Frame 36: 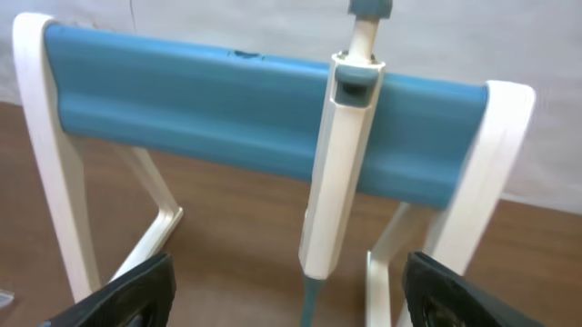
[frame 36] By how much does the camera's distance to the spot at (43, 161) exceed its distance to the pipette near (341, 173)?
6.1 cm
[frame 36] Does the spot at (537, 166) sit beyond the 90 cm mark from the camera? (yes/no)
No
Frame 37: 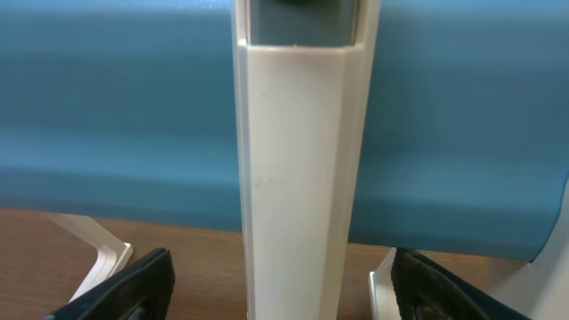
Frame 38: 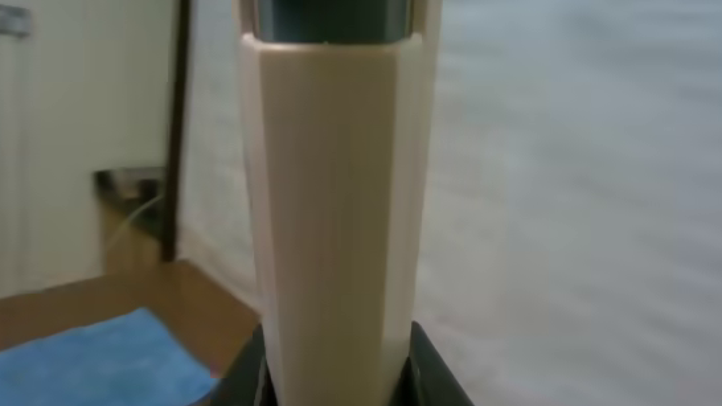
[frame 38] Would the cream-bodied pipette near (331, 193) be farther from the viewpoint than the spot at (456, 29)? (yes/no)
No
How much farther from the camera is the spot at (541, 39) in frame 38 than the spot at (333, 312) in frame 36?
17.3 cm
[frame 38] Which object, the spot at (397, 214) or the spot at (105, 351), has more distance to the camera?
The spot at (105, 351)
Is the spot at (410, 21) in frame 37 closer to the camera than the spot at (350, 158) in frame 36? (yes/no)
Yes
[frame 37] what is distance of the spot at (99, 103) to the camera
8.8 cm
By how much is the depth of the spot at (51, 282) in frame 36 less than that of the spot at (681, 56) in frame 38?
8.9 cm
